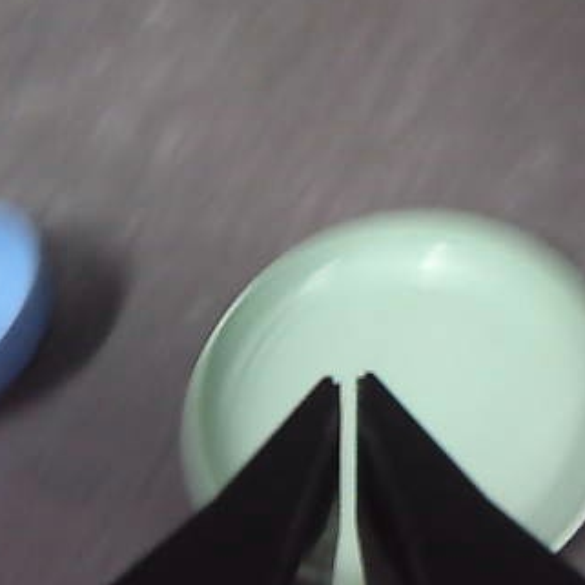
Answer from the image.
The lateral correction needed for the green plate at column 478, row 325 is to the right.
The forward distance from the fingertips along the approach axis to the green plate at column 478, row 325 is 26 cm.
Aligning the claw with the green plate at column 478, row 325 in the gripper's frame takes 7 cm to the right and 13 cm down.
